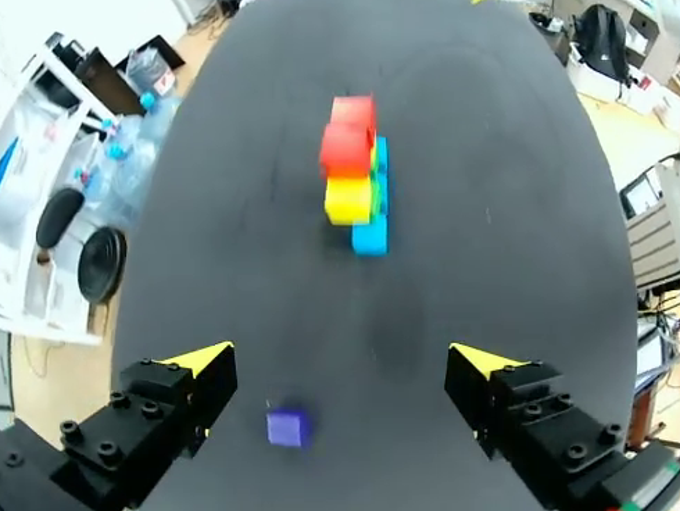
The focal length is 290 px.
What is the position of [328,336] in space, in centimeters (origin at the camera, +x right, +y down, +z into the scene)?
(-1.1, 7.8, 27.1)

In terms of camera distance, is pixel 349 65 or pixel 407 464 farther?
pixel 349 65

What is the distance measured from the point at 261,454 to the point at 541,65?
68.2 cm

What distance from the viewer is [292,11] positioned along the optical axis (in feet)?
1.497

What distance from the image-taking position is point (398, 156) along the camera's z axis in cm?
31.5

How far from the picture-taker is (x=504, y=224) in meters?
0.275

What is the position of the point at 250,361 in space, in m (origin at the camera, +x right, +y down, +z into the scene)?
(-0.090, 0.109, 0.274)

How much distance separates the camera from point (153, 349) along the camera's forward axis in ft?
0.953

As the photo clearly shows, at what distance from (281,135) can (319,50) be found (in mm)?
192

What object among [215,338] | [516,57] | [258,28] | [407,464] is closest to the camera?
[407,464]

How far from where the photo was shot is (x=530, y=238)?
0.871 ft

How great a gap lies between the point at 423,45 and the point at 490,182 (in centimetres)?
27.1

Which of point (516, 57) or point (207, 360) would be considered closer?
point (207, 360)

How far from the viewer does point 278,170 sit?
0.334m

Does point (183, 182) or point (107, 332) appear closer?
point (183, 182)

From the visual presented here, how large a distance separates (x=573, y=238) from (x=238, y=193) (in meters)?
0.403

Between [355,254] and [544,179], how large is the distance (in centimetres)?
24.7

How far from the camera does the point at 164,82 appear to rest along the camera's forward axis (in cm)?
146.9

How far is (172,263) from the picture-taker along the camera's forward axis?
1.049 ft

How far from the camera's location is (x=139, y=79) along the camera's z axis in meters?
1.323

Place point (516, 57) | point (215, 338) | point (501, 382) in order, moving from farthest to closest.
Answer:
1. point (516, 57)
2. point (215, 338)
3. point (501, 382)

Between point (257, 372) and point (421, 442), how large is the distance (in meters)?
0.174

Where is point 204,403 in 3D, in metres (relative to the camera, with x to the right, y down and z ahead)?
(-0.043, 0.048, 0.077)
